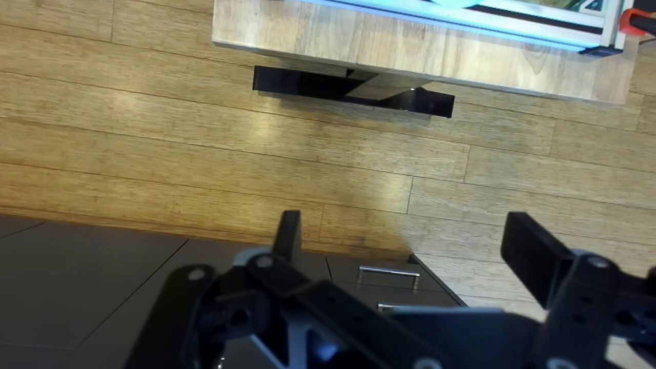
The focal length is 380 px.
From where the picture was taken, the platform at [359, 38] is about 0.56 m away.
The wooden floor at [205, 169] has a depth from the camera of 1.26 m.
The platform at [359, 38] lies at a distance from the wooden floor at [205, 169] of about 0.86 m.
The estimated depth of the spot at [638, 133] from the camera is 1.42 m.
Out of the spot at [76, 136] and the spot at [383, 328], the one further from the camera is the spot at [76, 136].
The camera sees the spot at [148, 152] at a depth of 1.24 m.
